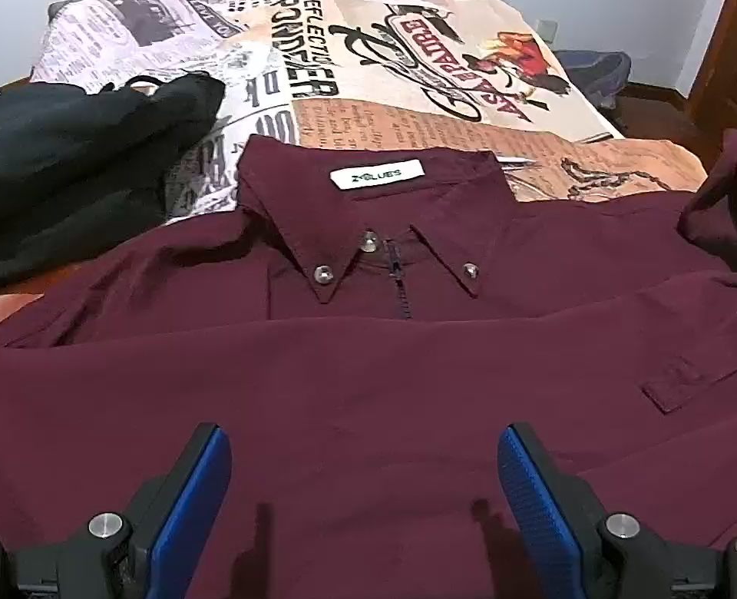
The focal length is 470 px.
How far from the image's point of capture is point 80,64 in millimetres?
431

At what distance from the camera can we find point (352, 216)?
10.48 inches

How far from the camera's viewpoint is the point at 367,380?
0.715 feet

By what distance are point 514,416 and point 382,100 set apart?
306 millimetres

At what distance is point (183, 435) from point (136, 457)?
25 mm

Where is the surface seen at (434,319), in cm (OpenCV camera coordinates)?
(3.6, 1.0, 25.4)

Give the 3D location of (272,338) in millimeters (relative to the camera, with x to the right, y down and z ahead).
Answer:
(-47, 19, 230)

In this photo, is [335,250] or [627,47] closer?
[335,250]

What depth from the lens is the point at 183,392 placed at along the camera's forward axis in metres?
0.206

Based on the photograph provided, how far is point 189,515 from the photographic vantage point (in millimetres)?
81

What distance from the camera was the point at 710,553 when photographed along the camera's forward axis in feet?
0.202

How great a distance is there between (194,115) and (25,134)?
129 millimetres

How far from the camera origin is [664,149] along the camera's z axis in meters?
0.414

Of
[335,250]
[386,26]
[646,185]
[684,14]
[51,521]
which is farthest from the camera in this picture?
[684,14]

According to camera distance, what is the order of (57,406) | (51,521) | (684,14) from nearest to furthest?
(51,521), (57,406), (684,14)

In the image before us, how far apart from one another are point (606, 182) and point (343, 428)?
347 mm

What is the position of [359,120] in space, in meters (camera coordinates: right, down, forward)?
(-0.007, -0.145, 0.365)

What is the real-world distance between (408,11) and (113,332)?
2.006ft

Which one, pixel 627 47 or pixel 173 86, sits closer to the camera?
pixel 173 86

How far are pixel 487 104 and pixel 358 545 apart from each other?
19.81 inches

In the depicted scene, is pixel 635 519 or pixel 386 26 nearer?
pixel 635 519

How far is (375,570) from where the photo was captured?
0.477ft

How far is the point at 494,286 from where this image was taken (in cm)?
27.5
